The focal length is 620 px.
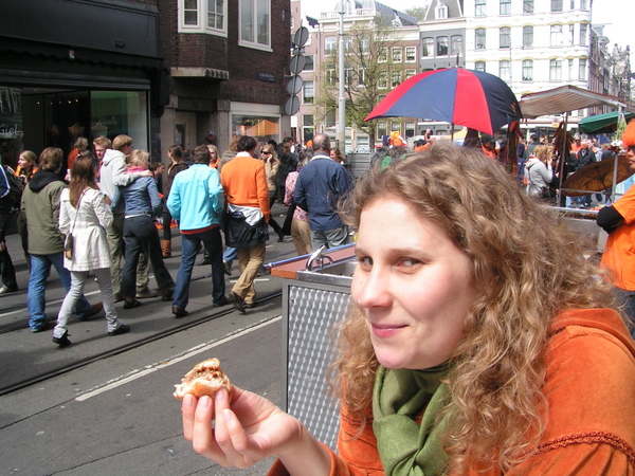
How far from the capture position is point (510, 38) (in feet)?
209

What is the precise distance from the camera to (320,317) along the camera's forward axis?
280cm

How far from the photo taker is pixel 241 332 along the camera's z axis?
21.4 feet

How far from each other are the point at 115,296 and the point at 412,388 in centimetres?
679

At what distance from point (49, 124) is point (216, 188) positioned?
944 centimetres

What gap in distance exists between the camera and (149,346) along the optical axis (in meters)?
6.10

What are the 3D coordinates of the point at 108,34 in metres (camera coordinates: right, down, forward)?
(-4.93, -4.81, 14.70)

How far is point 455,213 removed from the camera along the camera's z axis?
1.33 metres

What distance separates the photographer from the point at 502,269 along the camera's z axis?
1.36 m

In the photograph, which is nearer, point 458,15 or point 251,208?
point 251,208

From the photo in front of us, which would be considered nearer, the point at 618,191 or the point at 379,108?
the point at 379,108

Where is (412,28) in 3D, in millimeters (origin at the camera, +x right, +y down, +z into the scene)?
(9705, -21524, 63812)

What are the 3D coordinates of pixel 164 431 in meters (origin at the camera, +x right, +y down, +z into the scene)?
(-1.04, 1.31, 4.24)

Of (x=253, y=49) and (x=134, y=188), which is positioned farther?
(x=253, y=49)

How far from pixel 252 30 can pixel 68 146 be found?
8.11 metres

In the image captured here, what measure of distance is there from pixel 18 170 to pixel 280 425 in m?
10.4

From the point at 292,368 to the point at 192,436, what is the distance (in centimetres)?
164

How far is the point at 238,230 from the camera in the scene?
7434 millimetres

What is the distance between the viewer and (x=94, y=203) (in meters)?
6.28

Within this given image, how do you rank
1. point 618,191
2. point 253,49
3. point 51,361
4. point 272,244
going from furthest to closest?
point 253,49
point 272,244
point 618,191
point 51,361

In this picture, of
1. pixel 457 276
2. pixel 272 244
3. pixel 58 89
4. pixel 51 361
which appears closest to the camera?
pixel 457 276

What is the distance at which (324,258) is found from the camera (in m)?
3.17

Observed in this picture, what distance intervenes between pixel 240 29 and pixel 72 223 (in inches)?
583
